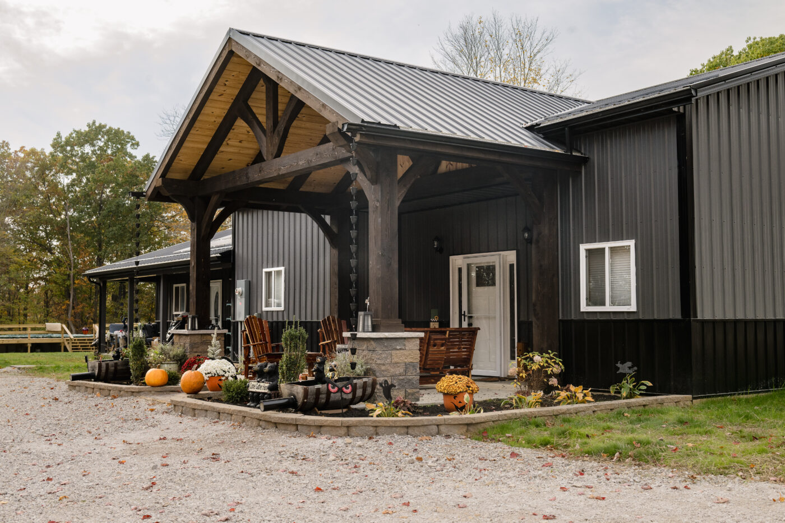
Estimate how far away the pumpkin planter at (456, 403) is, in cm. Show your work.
Edges: (443, 403), (472, 400)
Physical size: about 28.5 cm
Apparent size = sqrt((472 - 443)^2 + (403 - 400)^2) = 29 px
Focal length: about 760 px
Distance = focal length * physical size / apparent size = 760 * 28.5 / 29 = 746.9 cm
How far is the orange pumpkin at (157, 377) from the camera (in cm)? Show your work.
Edges: (144, 377), (168, 377)
Physical size: about 33.2 cm
Apparent size = 168 - 144 = 24 px
Distance = focal length * physical size / apparent size = 760 * 33.2 / 24 = 1051.3 cm
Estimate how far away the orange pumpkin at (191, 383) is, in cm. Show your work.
Edges: (180, 382), (204, 382)
Physical size: about 31.1 cm
Apparent size = 204 - 180 = 24 px
Distance = focal length * physical size / apparent size = 760 * 31.1 / 24 = 984.8 cm
